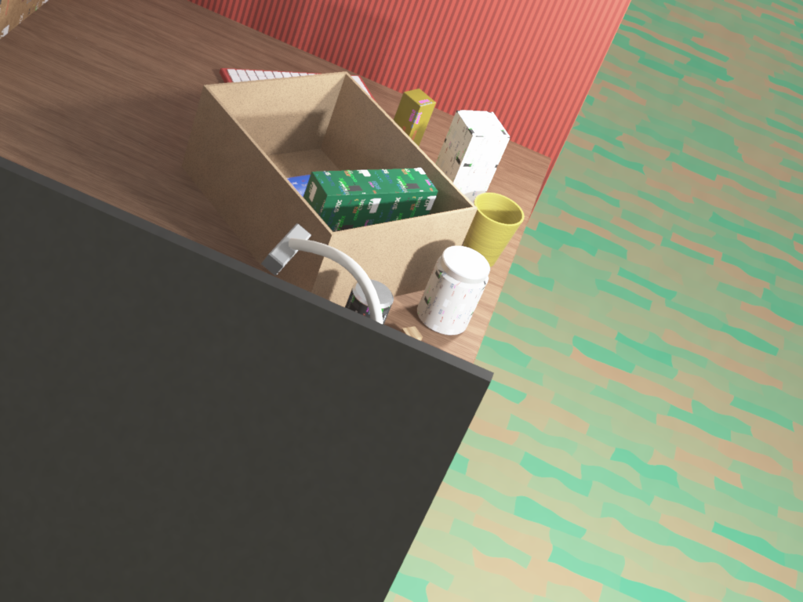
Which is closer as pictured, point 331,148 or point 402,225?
point 402,225

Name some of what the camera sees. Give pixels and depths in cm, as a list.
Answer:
- jar [453, 290]: 230.7 cm

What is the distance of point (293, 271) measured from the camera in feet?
7.500

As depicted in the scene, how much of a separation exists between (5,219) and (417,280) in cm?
76.7

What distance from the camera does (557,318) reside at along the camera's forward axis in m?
3.662

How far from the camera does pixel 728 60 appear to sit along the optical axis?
17.083ft

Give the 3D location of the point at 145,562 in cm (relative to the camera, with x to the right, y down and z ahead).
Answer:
(-38.6, 39.4, 217.1)

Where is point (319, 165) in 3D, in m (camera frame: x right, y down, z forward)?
(-0.150, -0.249, 2.631)

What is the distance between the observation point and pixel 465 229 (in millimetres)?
2394

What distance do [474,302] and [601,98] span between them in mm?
2479

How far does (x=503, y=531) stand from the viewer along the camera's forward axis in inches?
118.86

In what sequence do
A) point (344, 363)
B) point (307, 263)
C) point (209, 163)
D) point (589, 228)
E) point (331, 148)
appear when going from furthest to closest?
point (589, 228)
point (331, 148)
point (209, 163)
point (307, 263)
point (344, 363)

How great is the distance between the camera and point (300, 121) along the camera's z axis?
2590mm

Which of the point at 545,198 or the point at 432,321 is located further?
the point at 545,198

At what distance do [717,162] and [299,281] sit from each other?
8.572 ft

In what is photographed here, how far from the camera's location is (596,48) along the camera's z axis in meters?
2.768

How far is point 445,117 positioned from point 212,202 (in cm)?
65.6

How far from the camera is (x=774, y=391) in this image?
3719mm
